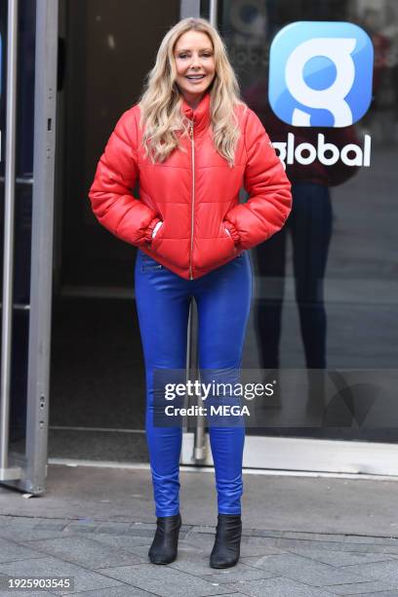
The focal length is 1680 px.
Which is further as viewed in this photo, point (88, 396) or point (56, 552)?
point (88, 396)

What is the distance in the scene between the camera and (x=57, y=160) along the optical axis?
16.4m

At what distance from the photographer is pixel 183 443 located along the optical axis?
26.9 ft

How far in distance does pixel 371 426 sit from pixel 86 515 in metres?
1.62

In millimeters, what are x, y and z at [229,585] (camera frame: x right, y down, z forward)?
(110, 1027, 6016)

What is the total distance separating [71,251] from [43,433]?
910cm

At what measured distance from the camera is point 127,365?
11.8 metres

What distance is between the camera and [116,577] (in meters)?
6.10

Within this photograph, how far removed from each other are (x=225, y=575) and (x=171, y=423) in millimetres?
600

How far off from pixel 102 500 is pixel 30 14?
217cm

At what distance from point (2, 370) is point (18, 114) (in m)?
1.16

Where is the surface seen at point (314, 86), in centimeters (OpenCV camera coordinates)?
(53, -97, 770)

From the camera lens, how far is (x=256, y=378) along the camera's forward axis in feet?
26.8

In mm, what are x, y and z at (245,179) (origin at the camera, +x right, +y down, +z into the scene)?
(171, -441, 6205)

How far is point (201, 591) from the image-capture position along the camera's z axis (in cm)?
592

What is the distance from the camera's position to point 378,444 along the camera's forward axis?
8.08m

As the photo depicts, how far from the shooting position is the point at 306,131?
25.6 ft

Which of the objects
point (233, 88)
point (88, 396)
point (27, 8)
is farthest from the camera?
point (88, 396)

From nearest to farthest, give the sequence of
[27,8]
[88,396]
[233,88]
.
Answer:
1. [233,88]
2. [27,8]
3. [88,396]

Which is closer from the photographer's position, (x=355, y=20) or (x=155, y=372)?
(x=155, y=372)

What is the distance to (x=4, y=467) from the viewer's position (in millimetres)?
7661

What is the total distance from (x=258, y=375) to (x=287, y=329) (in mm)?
266

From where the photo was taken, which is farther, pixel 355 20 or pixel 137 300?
pixel 355 20
